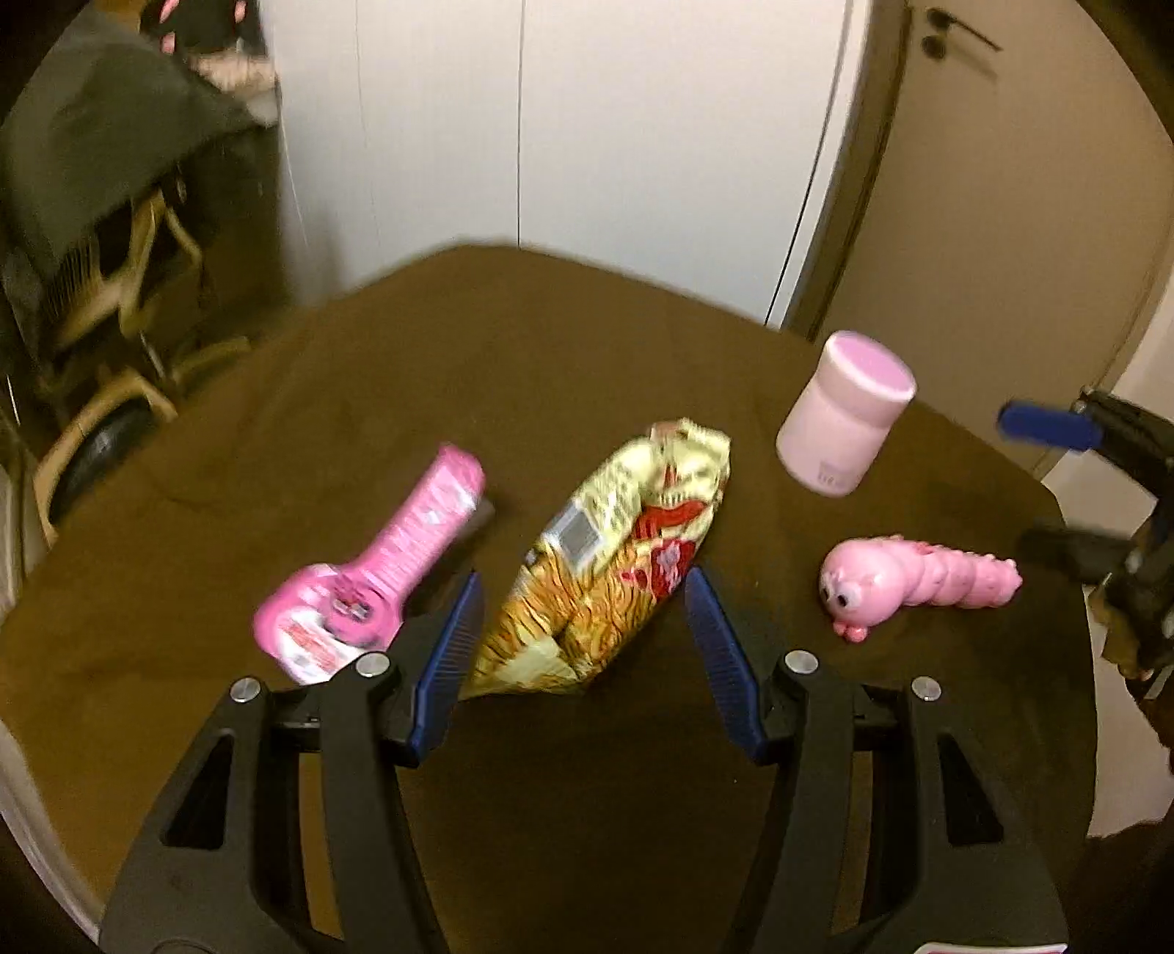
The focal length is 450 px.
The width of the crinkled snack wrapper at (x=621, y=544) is 0.043 m.
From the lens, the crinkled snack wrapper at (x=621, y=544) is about 0.143 m away.
